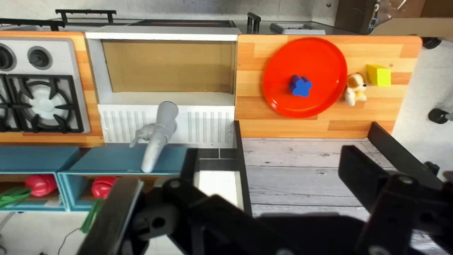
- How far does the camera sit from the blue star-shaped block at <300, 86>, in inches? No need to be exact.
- Around 22 inches.
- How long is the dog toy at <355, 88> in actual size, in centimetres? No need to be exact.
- Around 7 centimetres.
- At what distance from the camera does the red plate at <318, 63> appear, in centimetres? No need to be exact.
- Around 57 centimetres.
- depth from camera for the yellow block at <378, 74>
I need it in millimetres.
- Around 564 millimetres.
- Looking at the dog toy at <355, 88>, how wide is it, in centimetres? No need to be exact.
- Around 4 centimetres.
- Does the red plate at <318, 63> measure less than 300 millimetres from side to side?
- Yes.
